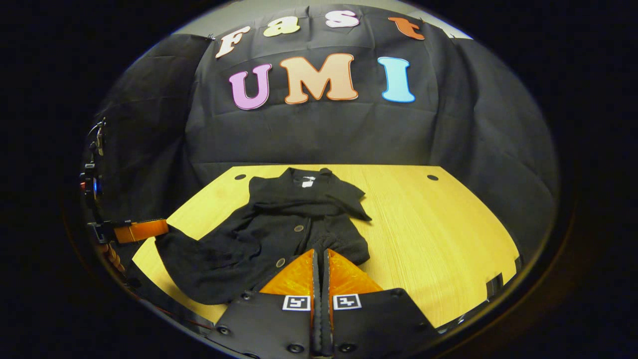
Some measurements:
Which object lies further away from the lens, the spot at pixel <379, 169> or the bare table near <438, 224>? spot at pixel <379, 169>
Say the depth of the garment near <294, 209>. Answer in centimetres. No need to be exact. 38
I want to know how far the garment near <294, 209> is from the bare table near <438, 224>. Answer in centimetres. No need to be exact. 37
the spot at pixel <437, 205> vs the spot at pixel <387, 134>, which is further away spot at pixel <387, 134>
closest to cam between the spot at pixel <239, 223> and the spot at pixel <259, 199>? spot at pixel <239, 223>
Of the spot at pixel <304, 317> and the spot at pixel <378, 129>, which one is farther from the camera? spot at pixel <378, 129>
